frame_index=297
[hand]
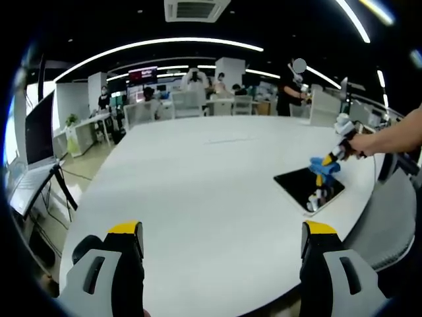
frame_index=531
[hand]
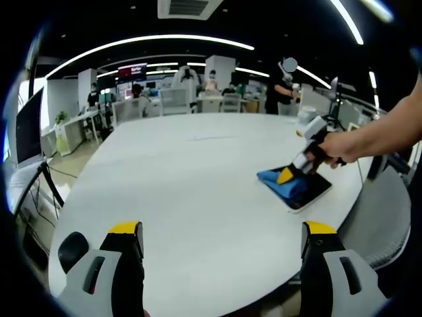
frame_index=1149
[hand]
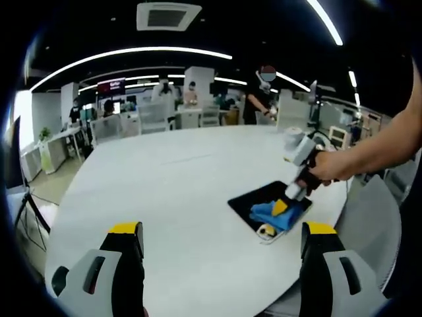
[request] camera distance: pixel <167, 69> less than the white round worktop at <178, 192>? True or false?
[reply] False.
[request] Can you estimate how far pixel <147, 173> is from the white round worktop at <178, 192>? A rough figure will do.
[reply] Around 7 inches, point to point.
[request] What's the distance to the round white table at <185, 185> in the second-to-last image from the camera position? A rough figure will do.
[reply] The camera is 13 inches from the round white table at <185, 185> in the second-to-last image.
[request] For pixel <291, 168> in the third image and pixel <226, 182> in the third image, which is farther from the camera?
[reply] Pixel <291, 168> in the third image, it's more distant.
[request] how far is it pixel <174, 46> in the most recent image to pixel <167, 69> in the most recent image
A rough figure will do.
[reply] That's roughly 85 inches.
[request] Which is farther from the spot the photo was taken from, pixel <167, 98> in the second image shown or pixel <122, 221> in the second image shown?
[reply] It would be pixel <167, 98> in the second image shown.
